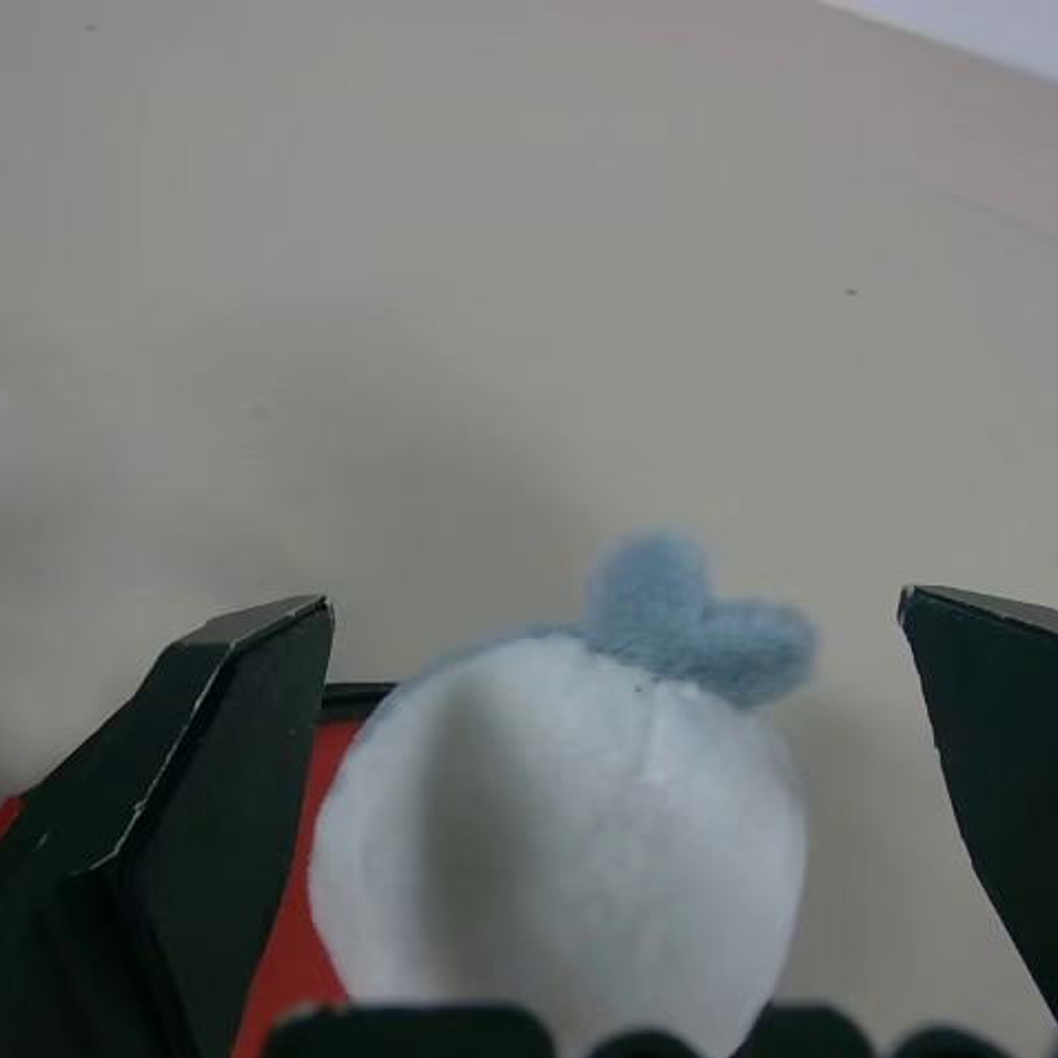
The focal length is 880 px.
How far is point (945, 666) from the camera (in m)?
0.09
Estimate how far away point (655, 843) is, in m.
0.12
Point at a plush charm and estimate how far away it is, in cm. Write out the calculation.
Position in the image: (562, 832)
Endpoints: (334, 786), (802, 806)
Size in the image = sqrt((802 - 334)^2 + (806 - 786)^2) = 468 px
True size: about 6.7 cm
Distance = focal length * true size / size in the image = 880 * 6.7 / 468 = 12.6 cm
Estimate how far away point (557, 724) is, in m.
0.12
